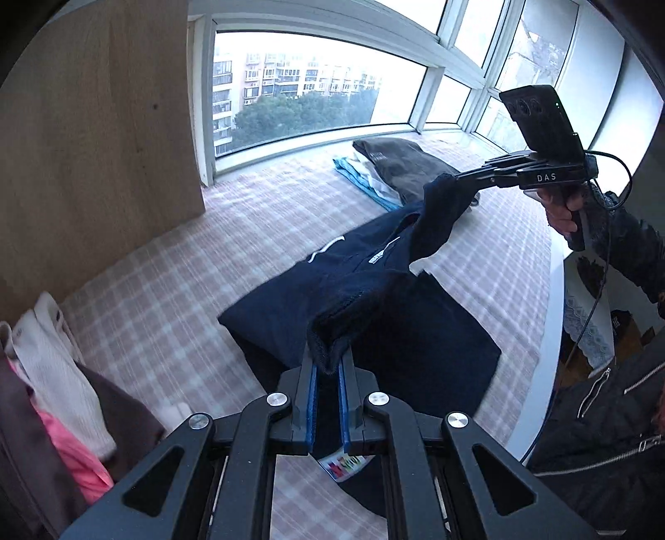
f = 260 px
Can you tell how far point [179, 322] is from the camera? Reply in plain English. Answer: 25.5 cm from the camera.
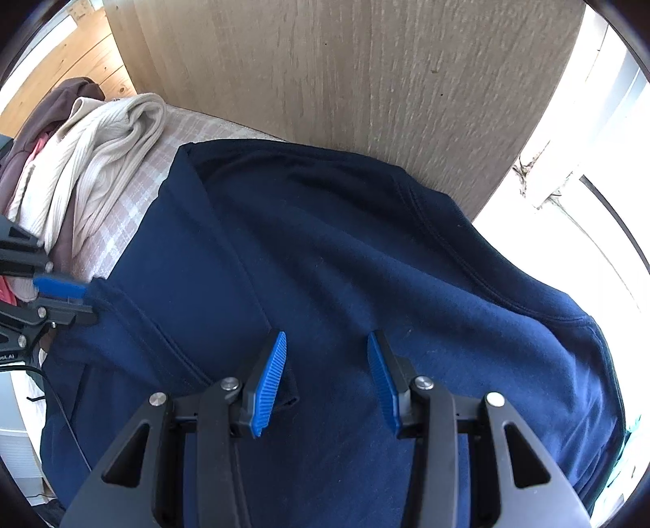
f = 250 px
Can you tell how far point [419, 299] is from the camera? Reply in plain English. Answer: 13.4 cm from the camera.
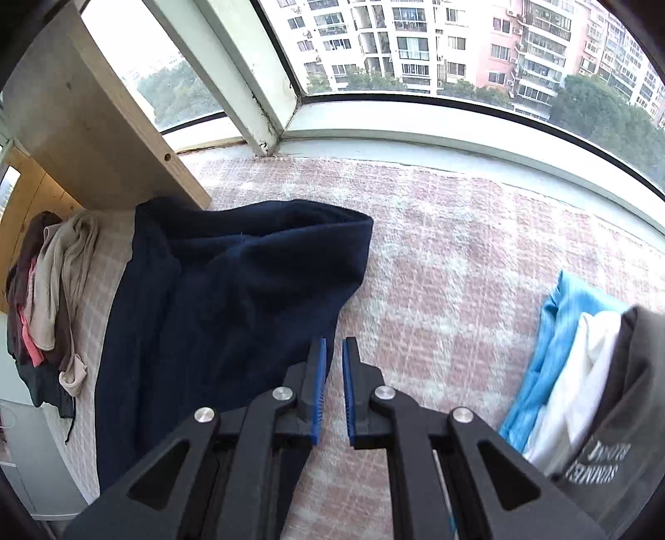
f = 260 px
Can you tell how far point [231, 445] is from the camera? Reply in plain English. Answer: 6.6 cm from the camera.
